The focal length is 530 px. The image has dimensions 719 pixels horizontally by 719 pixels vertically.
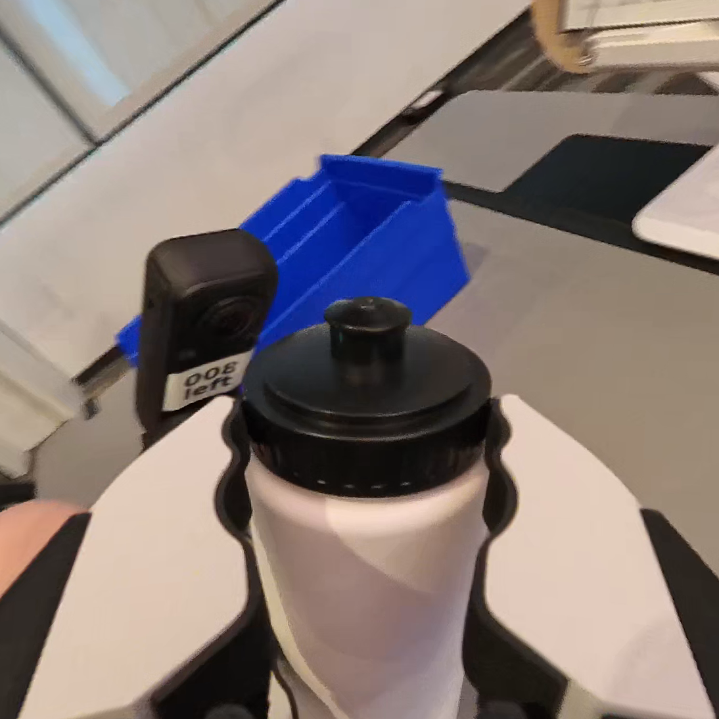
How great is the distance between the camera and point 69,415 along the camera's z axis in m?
2.535

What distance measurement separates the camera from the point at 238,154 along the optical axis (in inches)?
111.25

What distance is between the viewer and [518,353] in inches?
15.29

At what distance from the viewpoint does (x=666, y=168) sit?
17.73 inches

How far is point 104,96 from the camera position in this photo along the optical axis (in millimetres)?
2576

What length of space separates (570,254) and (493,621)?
416 mm

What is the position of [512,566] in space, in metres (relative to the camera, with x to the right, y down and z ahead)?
(0.023, 0.032, 0.076)

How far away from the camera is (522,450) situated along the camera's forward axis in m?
0.105

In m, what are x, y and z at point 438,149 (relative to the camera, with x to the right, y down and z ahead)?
(0.101, -0.255, 0.703)

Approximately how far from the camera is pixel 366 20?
9.423 feet

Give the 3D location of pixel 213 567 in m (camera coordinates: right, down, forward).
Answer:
(-0.022, 0.032, 0.077)

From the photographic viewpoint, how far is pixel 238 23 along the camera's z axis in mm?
2713

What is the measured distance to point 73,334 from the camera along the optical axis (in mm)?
2770

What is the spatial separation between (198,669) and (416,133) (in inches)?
31.35

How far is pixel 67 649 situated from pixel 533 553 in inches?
2.63
